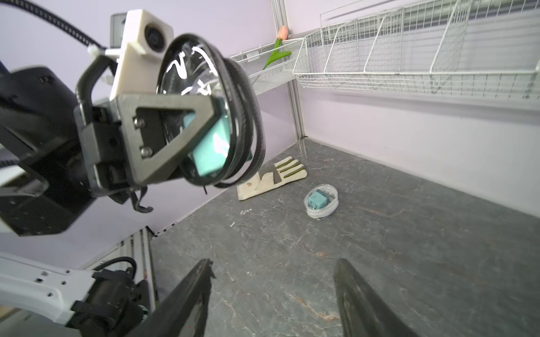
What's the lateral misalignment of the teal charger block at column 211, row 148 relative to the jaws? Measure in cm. 4.2 to the left
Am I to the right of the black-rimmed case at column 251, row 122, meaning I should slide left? Yes.
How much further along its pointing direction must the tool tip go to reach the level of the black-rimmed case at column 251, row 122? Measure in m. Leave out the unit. 0.060
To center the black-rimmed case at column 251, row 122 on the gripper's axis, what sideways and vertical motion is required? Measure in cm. 1.4 to the left, 5.5 up
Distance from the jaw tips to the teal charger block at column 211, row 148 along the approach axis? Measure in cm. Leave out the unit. 5.7
